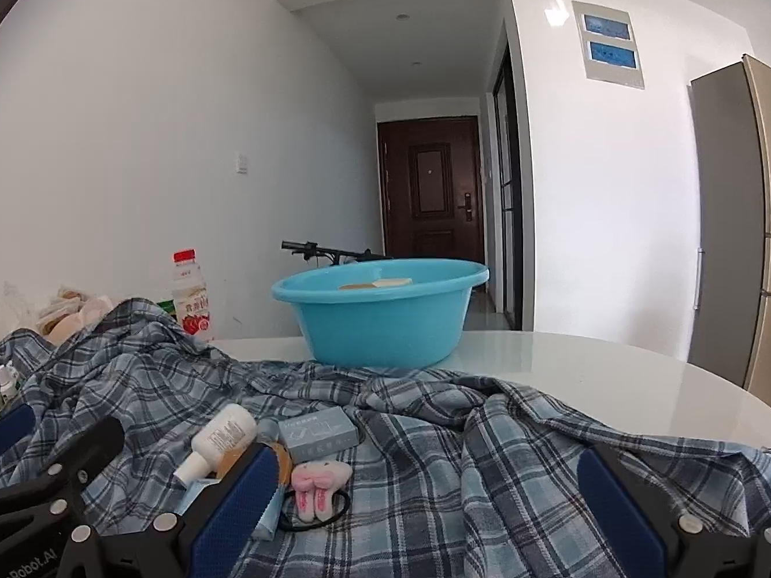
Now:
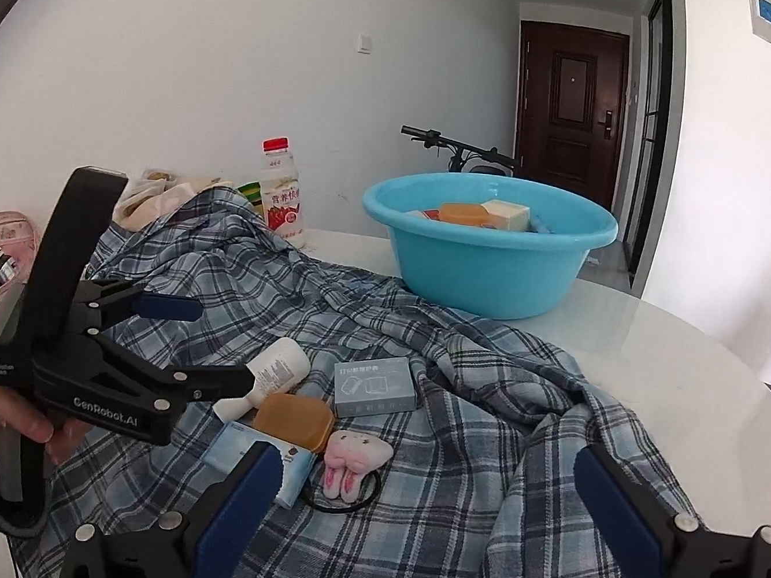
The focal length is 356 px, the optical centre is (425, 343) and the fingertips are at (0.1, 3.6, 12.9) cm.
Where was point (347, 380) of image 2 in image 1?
[293, 430]
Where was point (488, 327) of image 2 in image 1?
[401, 372]
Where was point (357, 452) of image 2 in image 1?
[321, 472]
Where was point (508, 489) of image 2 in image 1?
[461, 468]
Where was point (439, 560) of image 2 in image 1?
[426, 539]
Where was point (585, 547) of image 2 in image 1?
[547, 488]
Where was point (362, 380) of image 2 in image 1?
[306, 427]
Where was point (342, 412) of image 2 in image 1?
[296, 457]
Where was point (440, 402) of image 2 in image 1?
[380, 422]
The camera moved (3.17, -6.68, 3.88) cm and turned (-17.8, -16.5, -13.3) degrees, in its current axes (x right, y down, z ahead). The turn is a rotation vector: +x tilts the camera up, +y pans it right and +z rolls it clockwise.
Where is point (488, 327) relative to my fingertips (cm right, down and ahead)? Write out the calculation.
Match in image 1: (401, 372)
Lens distortion: small
Without the rotation = (401, 372) rotated by (17.8, 16.5, 13.3) degrees = (512, 265)
Disparity in y = 265 - 327 = -62 px
Pixels from centre = 265 - 343 = -78 px
Depth = (focal length * move down - pixels from centre * move ahead) / disparity = (356 * (-6.68) - (-78) * 3.88) / (-62) = (-2378.08 - (-302.64)) / (-62) = -2075.44 / (-62) = 33.5 cm
Right of the camera = (x - centre x) * depth / focal length = (488 - 425) * 33.5 / 356 = 5.9 cm
Down from the camera = (y - centre y) * depth / focal length = (327 - 343) * 33.5 / 356 = -1.5 cm
From the fingertips = (right, down, depth) - fingertips = (5.9, -1.5, 33.5) - (0.1, 3.6, 12.9) = (5.8, -5.1, 20.6) cm
Between the fingers? no
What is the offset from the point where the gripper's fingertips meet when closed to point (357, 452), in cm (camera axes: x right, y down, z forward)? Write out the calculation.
Match in image 1: (321, 472)
Lens distortion: small
Without the rotation = (321, 472) rotated by (17.8, 16.5, 13.3) degrees = (417, 340)
Disparity in y = 340 - 452 = -112 px
Pixels from centre = 340 - 343 = -3 px
Depth = (focal length * move down - pixels from centre * move ahead) / disparity = (356 * (-6.68) - (-3) * 3.88) / (-112) = (-2378.08 - (-11.64)) / (-112) = -2366.44 / (-112) = 21.1 cm
Right of the camera ~ -4.3 cm
Down from the camera ~ 6.8 cm
From the fingertips = (right, down, depth) - fingertips = (-4.3, 6.8, 21.1) - (0.1, 3.6, 12.9) = (-4.4, 3.2, 8.2) cm
Between the fingers? no
